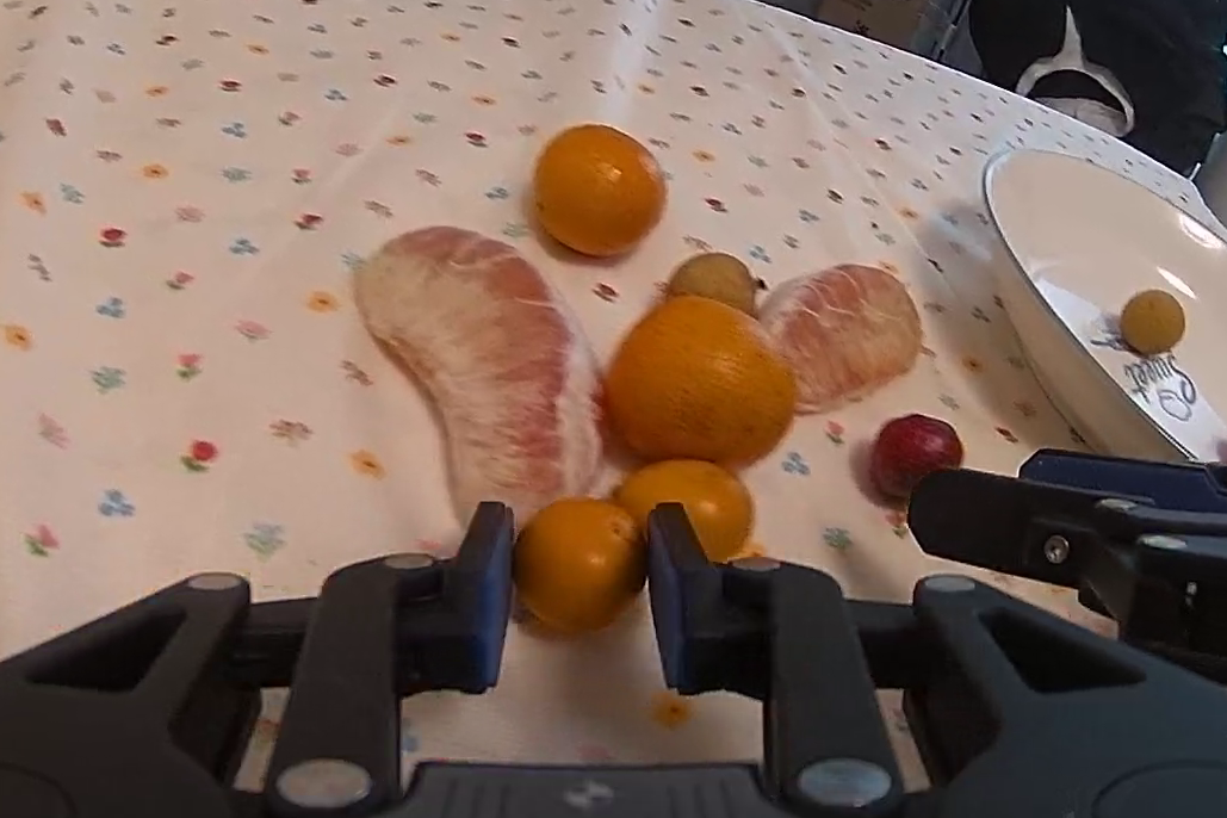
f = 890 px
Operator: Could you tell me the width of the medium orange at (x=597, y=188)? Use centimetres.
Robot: 3.9 centimetres
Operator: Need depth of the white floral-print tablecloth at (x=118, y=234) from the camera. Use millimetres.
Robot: 215 millimetres
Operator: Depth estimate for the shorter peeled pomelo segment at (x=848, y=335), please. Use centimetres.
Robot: 23.8 centimetres
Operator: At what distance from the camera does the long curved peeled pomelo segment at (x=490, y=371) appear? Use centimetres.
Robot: 19.4 centimetres
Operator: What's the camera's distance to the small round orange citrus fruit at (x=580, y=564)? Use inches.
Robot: 5.5 inches
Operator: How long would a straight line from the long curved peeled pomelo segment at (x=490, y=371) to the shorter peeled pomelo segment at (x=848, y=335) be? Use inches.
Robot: 4.1 inches
